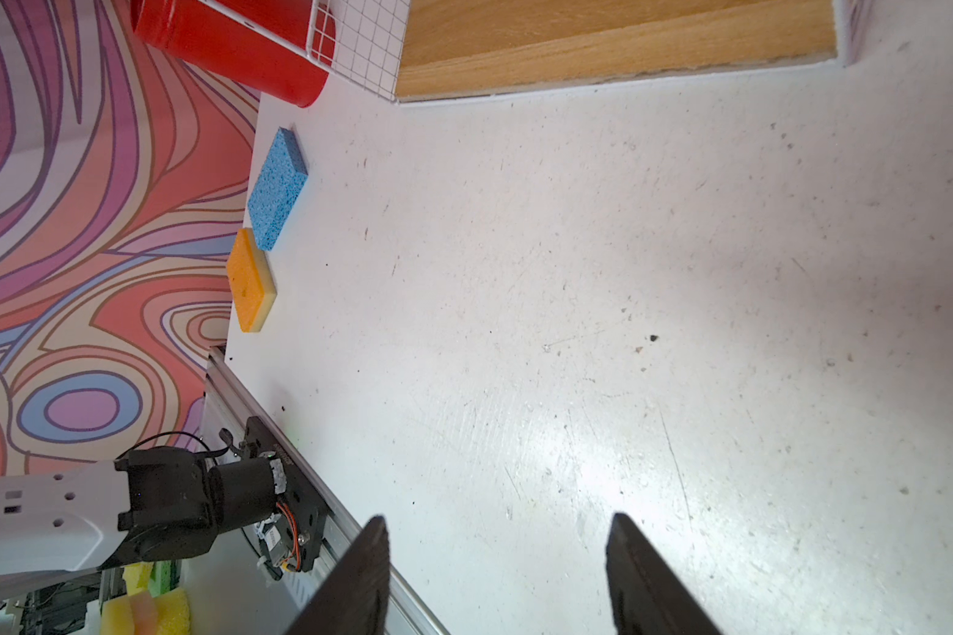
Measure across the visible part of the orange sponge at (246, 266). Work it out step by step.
Real size ≈ 12.5 cm
Edge pixels: (238, 231), (261, 325)
Apparent size = √((261 − 238)² + (325 − 231)²) = 97 px
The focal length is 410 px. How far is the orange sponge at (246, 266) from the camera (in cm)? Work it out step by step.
Depth = focal length × real size / apparent size = 410 × 12.5 / 97 = 52.8 cm
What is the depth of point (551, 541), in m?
0.236
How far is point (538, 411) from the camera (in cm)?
24.6
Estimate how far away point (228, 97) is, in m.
0.601
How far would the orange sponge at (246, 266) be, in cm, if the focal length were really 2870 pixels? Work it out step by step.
Depth = focal length × real size / apparent size = 2870 × 12.5 / 97 = 369.8 cm
